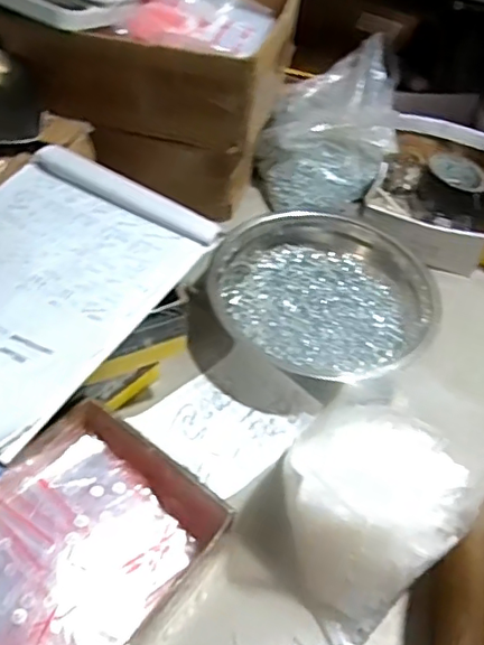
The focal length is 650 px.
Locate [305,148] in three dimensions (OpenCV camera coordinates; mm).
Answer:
(86, -236, 872)

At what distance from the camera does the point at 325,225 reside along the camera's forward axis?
2.381 feet

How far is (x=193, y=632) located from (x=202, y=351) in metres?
0.280

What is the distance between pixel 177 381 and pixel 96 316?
7.23 inches

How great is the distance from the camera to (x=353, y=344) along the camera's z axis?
2.388 feet

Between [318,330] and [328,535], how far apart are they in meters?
0.277

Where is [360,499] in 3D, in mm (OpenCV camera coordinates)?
(97, 146, 542)

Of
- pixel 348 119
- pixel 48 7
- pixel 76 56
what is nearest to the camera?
pixel 48 7

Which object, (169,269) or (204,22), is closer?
(169,269)

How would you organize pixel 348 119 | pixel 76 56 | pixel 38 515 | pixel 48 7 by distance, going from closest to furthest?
pixel 38 515 < pixel 48 7 < pixel 76 56 < pixel 348 119

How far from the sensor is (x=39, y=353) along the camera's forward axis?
1.665ft

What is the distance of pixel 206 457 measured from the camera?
643 millimetres

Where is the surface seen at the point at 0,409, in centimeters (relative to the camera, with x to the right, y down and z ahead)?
(-17.6, 6.3, 46.9)

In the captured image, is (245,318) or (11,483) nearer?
(11,483)

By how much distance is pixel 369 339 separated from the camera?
73.4 centimetres

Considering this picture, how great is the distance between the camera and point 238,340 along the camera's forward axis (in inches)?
27.77

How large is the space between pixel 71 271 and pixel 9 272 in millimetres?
53

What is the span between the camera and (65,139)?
70.3cm

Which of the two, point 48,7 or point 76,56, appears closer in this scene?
point 48,7

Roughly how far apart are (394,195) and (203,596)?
606mm

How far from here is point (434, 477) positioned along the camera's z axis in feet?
1.840

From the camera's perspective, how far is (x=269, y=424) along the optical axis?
674 millimetres

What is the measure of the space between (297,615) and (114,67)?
2.076 feet
